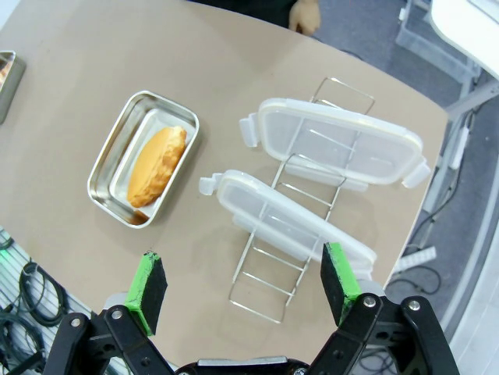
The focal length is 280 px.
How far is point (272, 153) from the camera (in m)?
0.403
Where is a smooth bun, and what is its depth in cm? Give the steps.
Location: (157, 164)
Edges: (133, 206), (176, 126)
Apparent size = sqrt((176 - 133)^2 + (206 - 126)^2) = 91 px
Real size: about 13.9 cm
Depth = focal length * real size / apparent size = 280 * 13.9 / 91 = 42.8 cm
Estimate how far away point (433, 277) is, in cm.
108.4
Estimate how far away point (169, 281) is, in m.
0.419
